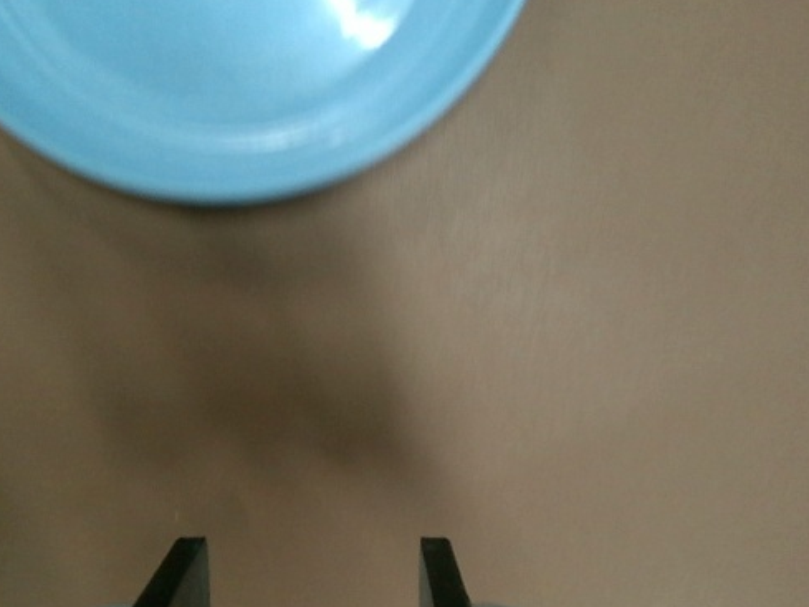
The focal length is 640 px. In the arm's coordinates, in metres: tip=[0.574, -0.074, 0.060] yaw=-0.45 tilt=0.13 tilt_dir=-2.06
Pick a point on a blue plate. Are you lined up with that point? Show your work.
Blue plate: pixel (199, 63)
Spot straight below the gripper: (325, 456)
Offset right in the picture ≈ -0.037 m
Offset up in the picture ≈ 0.136 m
Picture right, in the arm's axes = (cos(yaw), sin(yaw)) = (cos(-0.45), sin(-0.45)) = (0.900, -0.435)
Picture up, in the arm's axes = (-sin(yaw), cos(yaw)) = (0.435, 0.900)
Move = offset right × picture right + offset up × picture up = -0.037 × (0.900, -0.435) + 0.136 × (0.435, 0.900) = (0.026, 0.138) m
New position = tip + move = (0.574, -0.074) + (0.026, 0.138) = (0.600, 0.064) m
Distance to move = √(0.026² + 0.138²) = 0.140 m
Lined up (within 0.02 m)? 0.140 ≥ 0.02, so no
